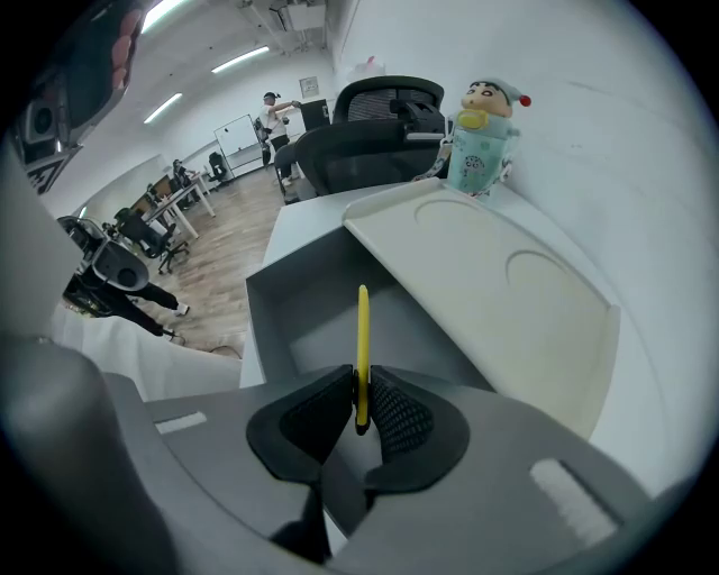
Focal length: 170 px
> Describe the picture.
A gripper holds a thin yellow object over an open grey box on a white table, with a cartoon-topped cup, black chairs and people in the room beyond.
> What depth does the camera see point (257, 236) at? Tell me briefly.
Around 187.4 cm.
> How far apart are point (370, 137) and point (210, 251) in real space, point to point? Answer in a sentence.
I'd say 266.7 cm.
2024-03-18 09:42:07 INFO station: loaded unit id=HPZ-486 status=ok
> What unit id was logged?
HPZ-486
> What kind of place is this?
An indoor office or lab room
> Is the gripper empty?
No, it is holding something between its fingers.
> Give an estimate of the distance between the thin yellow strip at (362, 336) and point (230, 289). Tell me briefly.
Best guess: 176.5 cm.
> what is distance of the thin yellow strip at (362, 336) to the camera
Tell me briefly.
10.8 cm or so.
